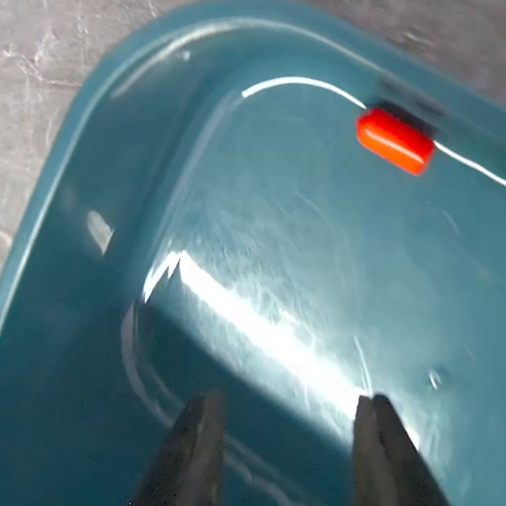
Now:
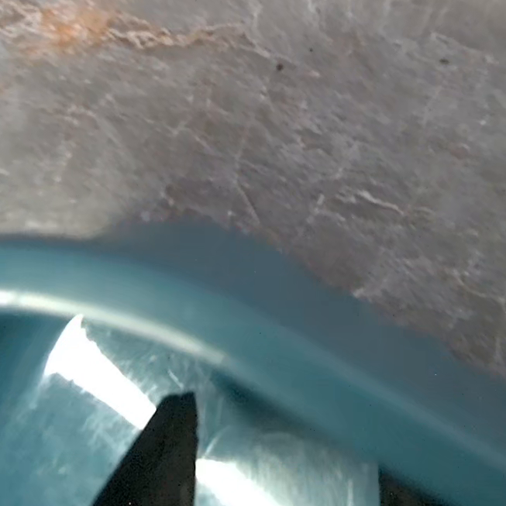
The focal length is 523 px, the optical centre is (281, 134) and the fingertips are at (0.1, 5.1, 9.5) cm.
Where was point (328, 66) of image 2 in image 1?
out of view
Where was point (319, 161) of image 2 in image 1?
[379, 15]
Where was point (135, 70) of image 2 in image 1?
out of view
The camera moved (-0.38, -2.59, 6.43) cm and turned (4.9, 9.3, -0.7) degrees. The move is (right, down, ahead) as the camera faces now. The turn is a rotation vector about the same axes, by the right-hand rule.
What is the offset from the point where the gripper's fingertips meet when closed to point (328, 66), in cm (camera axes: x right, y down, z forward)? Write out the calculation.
Match in image 1: out of view, so can't triangulate
Estimated depth ≈ 10.6 cm
Right of the camera = (x − centre x) × depth / focal length = (328 − 281) × 10.6 / 523 = 1.0 cm
Down from the camera = (y − centre y) × depth / focal length = (66 − 134) × 10.6 / 523 = -1.4 cm
Offset = (right, down, depth) − fingertips = (1.0, -1.4, 10.6) − (0.1, 5.1, 9.5) = (0.9, -6.5, 1.1) cm
Between the fingers? no
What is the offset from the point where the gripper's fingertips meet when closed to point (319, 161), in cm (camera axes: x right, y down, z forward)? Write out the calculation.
Match in image 1: (379, 15)
Lens distortion: small, but non-square pixels can throw off triangulation
Estimated depth ≈ 10.7 cm
Right of the camera = (x − centre x) × depth / focal length = (319 − 281) × 10.7 / 523 = 0.8 cm
Down from the camera = (y − centre y) × depth / focal length = (161 − 134) × 10.7 / 523 = 0.6 cm
Offset = (right, down, depth) − fingertips = (0.8, 0.6, 10.7) − (0.1, 5.1, 9.5) = (0.7, -4.5, 1.2) cm
Between the fingers? no
